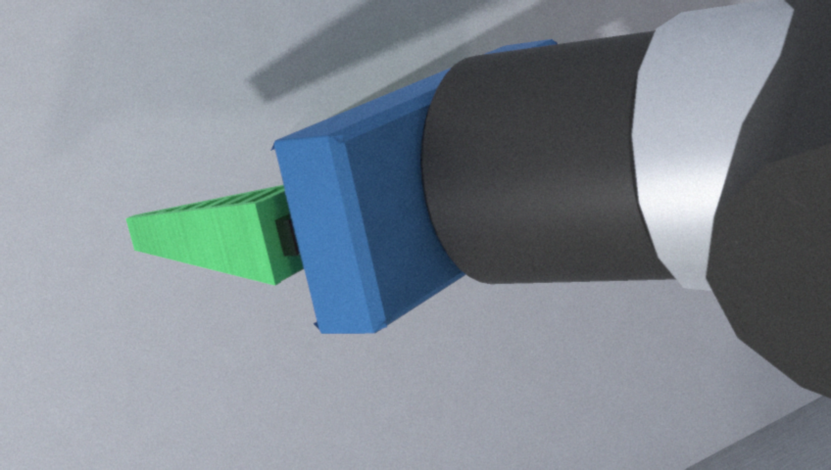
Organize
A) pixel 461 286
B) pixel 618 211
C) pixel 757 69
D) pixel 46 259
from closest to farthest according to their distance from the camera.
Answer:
pixel 757 69 → pixel 618 211 → pixel 46 259 → pixel 461 286

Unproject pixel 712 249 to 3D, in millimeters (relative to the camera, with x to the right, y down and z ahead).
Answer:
(71, 3, 333)

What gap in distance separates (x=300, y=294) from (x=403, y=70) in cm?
11.0

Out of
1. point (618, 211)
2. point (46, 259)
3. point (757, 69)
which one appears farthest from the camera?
point (46, 259)

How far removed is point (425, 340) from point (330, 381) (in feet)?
0.153

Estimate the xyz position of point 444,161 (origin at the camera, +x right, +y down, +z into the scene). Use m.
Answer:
(0.008, -0.021, 0.399)

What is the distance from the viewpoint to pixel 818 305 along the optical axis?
33.4 cm

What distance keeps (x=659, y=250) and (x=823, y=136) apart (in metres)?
0.078

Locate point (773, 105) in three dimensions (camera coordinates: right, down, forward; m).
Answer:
(0.083, -0.030, 0.325)

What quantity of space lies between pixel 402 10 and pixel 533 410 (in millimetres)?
244

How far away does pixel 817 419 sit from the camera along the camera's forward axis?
0.760m

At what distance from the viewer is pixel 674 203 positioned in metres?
0.357

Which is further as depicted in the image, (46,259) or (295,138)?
(46,259)

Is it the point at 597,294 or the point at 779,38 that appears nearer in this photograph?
the point at 779,38

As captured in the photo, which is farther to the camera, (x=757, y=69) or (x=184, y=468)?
(x=184, y=468)

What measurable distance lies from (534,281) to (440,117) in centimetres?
5.7

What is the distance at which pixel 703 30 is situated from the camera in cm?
36.4

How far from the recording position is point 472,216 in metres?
0.398

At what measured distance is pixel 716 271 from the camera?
33.8 cm

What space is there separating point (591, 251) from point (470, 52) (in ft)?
0.596

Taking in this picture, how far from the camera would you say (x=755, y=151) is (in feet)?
1.049

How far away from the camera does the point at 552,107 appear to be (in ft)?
1.251

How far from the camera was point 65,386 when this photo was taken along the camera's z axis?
571 millimetres
